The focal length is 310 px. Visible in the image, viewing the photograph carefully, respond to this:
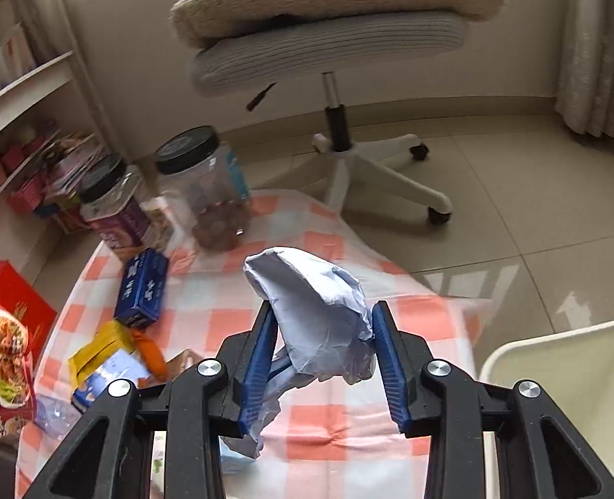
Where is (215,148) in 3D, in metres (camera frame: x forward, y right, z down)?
(0.368, -0.118, -0.127)

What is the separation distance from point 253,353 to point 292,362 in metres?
0.03

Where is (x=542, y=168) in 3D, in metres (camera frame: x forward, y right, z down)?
(0.776, 0.776, -0.260)

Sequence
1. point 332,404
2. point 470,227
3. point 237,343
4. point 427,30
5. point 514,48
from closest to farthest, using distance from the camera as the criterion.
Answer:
point 237,343 → point 332,404 → point 427,30 → point 470,227 → point 514,48

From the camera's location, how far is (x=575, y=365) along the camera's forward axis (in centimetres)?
23.8

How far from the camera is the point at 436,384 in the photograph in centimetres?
6.9

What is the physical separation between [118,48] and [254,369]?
1.42m

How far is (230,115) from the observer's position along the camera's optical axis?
1181 mm

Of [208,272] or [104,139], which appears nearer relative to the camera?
[208,272]

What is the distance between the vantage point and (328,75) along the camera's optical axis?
0.61 metres

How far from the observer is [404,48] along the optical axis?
35.6 cm

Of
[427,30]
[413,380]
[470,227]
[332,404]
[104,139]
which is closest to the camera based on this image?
[413,380]

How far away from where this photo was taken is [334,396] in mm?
267

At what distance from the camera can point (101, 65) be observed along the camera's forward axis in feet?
3.06

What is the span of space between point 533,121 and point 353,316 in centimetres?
138.9

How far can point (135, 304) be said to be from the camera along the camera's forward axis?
13.35 inches

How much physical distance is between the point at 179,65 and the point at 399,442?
1330 millimetres

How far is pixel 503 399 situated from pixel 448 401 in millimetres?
22

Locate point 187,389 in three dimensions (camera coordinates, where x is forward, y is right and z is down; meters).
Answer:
(0.068, -0.030, 0.035)

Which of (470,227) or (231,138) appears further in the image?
(231,138)

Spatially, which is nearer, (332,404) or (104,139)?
(332,404)

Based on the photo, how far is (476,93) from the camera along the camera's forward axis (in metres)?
1.02

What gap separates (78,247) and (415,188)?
1363 mm
